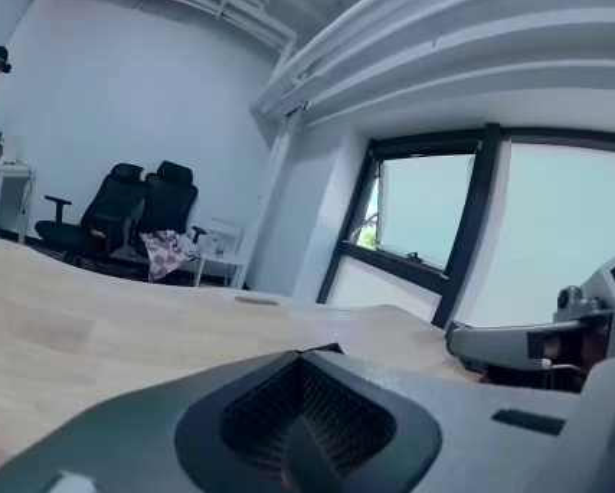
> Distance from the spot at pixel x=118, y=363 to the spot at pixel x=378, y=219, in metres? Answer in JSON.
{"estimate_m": 1.83}
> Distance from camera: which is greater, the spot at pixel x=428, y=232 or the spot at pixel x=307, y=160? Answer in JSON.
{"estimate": "spot at pixel x=307, y=160"}
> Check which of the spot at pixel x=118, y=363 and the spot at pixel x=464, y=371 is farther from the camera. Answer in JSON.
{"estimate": "spot at pixel x=464, y=371"}
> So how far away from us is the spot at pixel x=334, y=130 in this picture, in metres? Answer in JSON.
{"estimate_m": 1.68}
